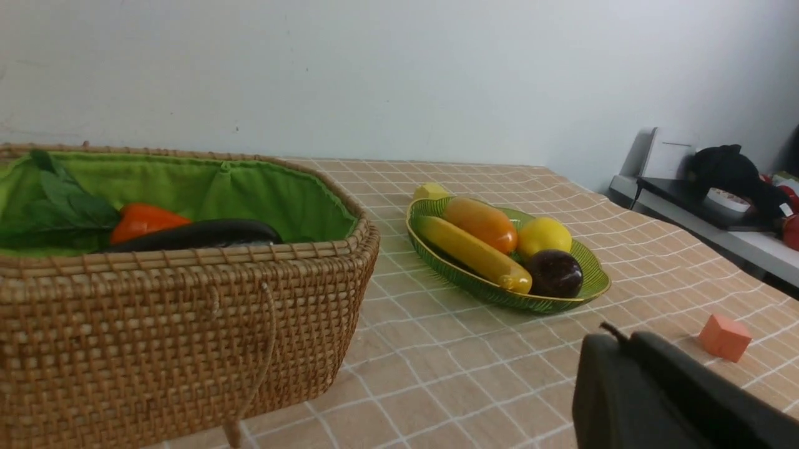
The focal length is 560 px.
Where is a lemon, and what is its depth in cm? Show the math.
Position in the image: (545, 234)
Edge pixels: (518, 241), (568, 231)
Size in pixels = sqrt((568 - 518)^2 + (241 - 231)^2) = 51 px
True size ≈ 6.3 cm
Distance = focal length * true size / size in pixels = 560 * 6.3 / 51 = 69.2 cm
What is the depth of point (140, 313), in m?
0.297
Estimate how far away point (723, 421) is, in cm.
8.5
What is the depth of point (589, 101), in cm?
121.1
